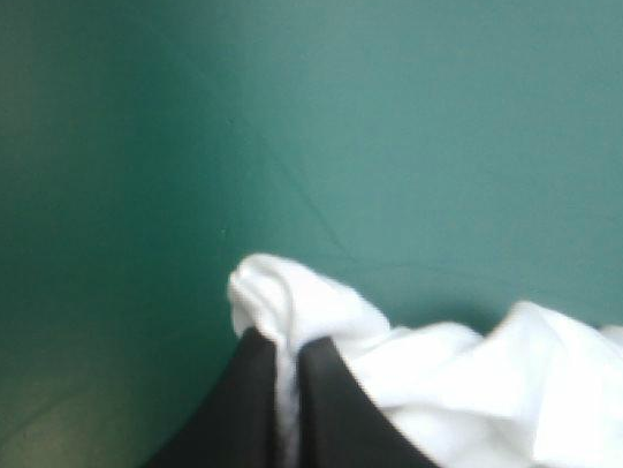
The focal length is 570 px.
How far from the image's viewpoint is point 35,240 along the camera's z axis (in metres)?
0.227

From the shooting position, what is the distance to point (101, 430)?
21.6cm

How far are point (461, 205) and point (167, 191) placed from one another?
119mm

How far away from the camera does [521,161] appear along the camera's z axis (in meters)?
0.235

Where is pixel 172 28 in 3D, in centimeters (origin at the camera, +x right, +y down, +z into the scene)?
(-6.0, -8.8, 24.1)

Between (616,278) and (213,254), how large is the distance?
0.516 ft

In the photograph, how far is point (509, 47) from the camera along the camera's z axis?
0.242 metres

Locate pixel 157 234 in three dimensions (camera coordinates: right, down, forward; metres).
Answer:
(-0.062, 0.000, 0.228)

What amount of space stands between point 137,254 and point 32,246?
0.139 feet

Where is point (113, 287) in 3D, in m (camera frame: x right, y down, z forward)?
(-0.079, 0.021, 0.224)

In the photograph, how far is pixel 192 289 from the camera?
0.737 feet

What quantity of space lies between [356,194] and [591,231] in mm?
93

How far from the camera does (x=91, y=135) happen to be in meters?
0.233

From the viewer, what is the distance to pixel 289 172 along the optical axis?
0.233 meters

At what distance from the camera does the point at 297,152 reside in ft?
0.767

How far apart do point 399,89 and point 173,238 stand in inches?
4.40

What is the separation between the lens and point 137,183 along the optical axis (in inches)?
9.08

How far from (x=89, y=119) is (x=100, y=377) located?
105 mm
